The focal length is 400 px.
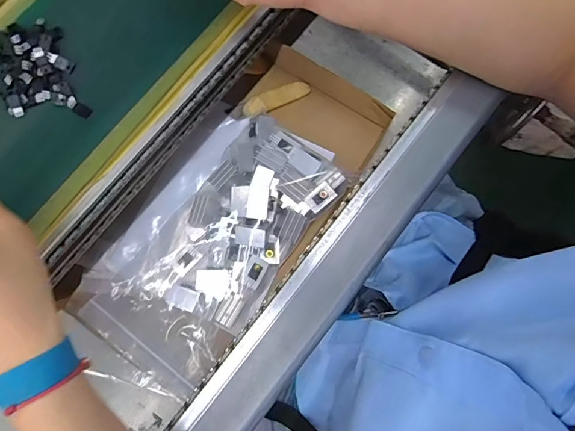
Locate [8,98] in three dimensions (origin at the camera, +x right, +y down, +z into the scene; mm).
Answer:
(-242, -102, 332)

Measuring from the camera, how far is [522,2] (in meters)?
0.30

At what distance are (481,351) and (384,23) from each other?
0.810 ft

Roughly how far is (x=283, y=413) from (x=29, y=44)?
1.535 ft

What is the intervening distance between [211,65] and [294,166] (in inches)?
4.94

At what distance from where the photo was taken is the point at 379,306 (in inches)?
16.97

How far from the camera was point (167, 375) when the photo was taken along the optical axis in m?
0.38

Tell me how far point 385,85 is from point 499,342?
337 mm

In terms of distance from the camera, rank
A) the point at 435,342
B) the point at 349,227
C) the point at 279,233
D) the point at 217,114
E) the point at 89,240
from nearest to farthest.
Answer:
1. the point at 435,342
2. the point at 349,227
3. the point at 89,240
4. the point at 279,233
5. the point at 217,114

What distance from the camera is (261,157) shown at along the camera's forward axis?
41.3 centimetres

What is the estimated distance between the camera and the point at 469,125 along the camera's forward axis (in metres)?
0.35

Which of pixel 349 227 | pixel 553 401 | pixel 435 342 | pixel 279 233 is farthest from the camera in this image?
pixel 279 233

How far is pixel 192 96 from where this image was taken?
1.168ft

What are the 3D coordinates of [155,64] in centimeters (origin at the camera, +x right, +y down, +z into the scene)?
(-11.6, -13.2, 34.3)

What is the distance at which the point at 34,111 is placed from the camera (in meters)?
0.34

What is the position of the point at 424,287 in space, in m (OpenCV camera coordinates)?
(0.139, 0.073, 0.418)

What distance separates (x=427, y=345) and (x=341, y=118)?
28.4 cm

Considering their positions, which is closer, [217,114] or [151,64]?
[151,64]

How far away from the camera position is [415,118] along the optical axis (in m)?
0.36

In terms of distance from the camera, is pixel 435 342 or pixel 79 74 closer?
pixel 435 342

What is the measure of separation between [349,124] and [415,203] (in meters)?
0.17

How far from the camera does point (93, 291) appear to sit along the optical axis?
1.311ft

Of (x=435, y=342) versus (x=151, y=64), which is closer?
(x=435, y=342)
